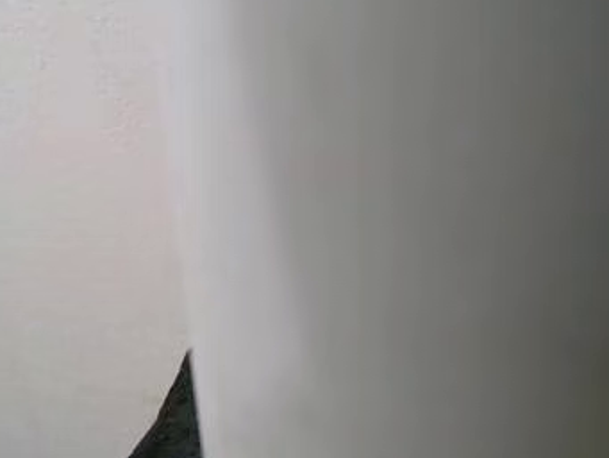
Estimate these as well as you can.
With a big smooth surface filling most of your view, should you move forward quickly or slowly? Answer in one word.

Slowly

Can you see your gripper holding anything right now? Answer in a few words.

No, no grip is visible.

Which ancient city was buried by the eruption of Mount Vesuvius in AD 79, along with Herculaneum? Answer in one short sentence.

The city was Pompeii.

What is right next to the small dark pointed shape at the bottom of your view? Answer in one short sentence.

A large, smooth grey surface is just to the right of it.

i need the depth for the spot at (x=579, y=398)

Approx. 5.4 cm

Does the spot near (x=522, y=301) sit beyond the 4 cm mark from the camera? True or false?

True

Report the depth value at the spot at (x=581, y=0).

Approx. 4.8 cm

